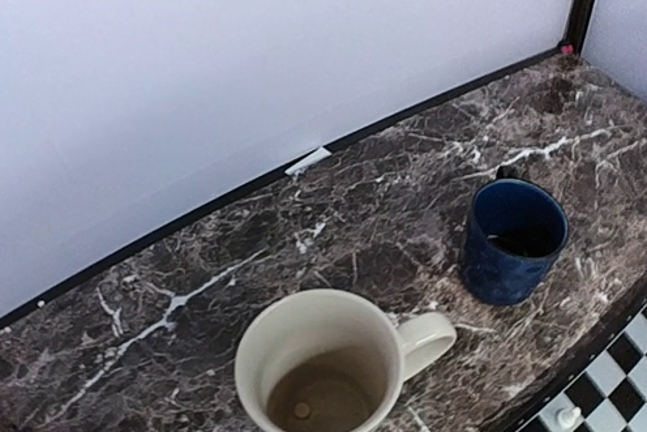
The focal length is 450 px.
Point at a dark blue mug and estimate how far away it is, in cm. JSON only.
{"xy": [518, 225], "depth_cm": 37.9}
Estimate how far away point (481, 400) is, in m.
0.336
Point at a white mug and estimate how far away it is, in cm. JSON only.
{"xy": [315, 323], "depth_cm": 28.3}
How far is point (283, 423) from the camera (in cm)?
33.7
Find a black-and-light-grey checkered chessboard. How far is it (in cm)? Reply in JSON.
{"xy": [630, 380], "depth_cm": 29.5}
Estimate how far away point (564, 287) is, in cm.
37.5
